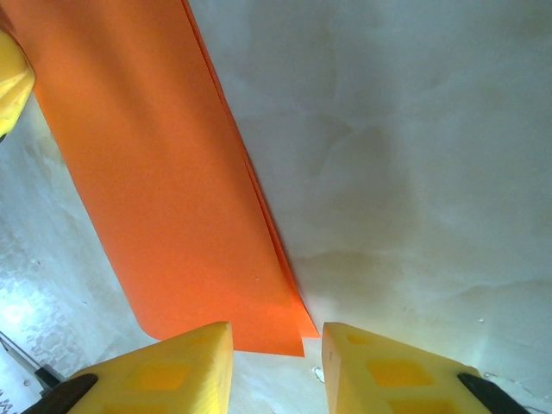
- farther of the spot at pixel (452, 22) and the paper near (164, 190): the paper near (164, 190)
